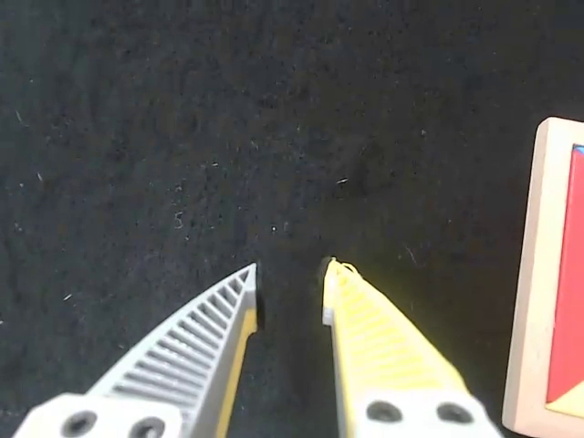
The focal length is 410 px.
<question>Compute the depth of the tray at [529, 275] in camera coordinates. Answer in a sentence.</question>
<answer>The depth of the tray at [529, 275] is 0.158 meters.</answer>
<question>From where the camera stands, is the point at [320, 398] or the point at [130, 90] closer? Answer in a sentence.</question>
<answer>Of the point at [320, 398] and the point at [130, 90], the shallower in depth is the point at [320, 398].</answer>
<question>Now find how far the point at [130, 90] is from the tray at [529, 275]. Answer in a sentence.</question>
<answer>The tray at [529, 275] and the point at [130, 90] are 0.181 meters apart.</answer>
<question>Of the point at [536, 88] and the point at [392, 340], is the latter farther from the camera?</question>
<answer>no</answer>
